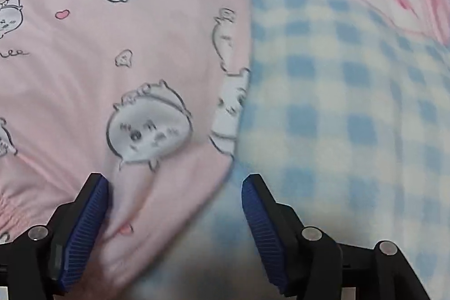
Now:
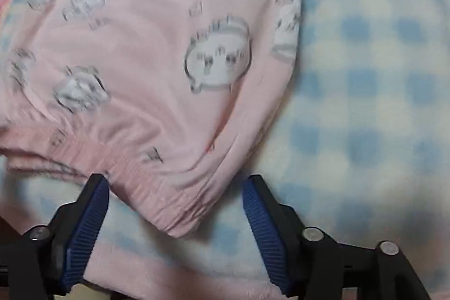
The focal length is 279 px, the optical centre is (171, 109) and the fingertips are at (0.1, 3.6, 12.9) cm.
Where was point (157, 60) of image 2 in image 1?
[71, 118]
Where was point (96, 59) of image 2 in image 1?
[3, 99]
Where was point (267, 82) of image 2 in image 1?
[197, 171]
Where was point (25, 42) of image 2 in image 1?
out of view
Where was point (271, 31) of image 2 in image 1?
[210, 110]
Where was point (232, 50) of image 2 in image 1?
[162, 128]
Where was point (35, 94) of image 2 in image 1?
out of view
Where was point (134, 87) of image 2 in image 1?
[44, 147]
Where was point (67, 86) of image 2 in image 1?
out of view
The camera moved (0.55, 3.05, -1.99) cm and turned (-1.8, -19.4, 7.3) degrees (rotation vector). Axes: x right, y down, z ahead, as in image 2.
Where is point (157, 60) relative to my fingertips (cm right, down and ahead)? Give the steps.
In image 1: (71, 118)
Lens distortion: small
Without the rotation = (71, 118) rotated by (1.8, 19.4, -7.3) degrees = (171, 115)
Parallax in y = 115 − 60 = 55 px
Pixels from centre = 115 − 109 = 6 px
Depth = (focal length × move down − pixels from centre × move ahead) / parallax = (279 × 3.05 − 6 × (-1.99)) / 55 = (850.95 − (-11.94)) / 55 = 862.89 / 55 = 15.7 cm
Right of the camera = (x − centre x) × depth / focal length = (157 − 171) × 15.7 / 279 = -0.8 cm
Down from the camera = (y − centre y) × depth / focal length = (60 − 109) × 15.7 / 279 = -2.8 cm
Offset = (right, down, depth) − fingertips = (-0.8, -2.8, 15.7) − (0.1, 3.6, 12.9) = (-0.9, -6.4, 2.8) cm
If I closed now, would that point be between the fingertips? no
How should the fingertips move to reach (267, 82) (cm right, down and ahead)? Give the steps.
In image 1: (197, 171)
Lens distortion: small
Without the rotation = (197, 171) rotated by (1.8, 19.4, -7.3) degrees = (307, 157)
Parallax in y = 157 − 82 = 75 px
Pixels from centre = 157 − 109 = 48 px
Depth = (focal length × move down − pixels from centre × move ahead) / parallax = (279 × 3.05 − 48 × (-1.99)) / 75 = (850.95 − (-95.52)) / 75 = 946.47 / 75 = 12.6 cm
Right of the camera ≈ 4.5 cm
Down from the camera ≈ -1.3 cm
Offset = (right, down, depth) − fingertips = (4.5, -1.3, 12.6) − (0.1, 3.6, 12.9) = (4.4, -4.9, -0.3) cm
If I closed now, would that point be between the fingertips? no
